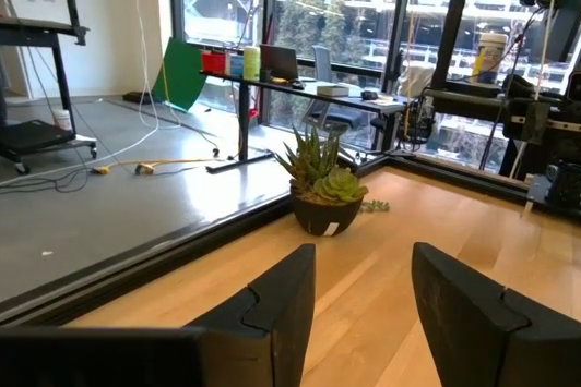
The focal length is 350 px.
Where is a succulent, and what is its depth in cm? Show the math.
Pixel: (339, 189)
Edge pixels: (327, 175), (351, 201)
Apparent size = √((351 - 327)² + (201 - 175)²) = 35 px
Physical size ≈ 4.8 cm
Depth = focal length × physical size / apparent size = 350 × 4.8 / 35 = 48.0 cm
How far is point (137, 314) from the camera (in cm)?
31.6
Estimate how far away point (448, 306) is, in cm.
8.0
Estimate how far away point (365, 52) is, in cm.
364.9
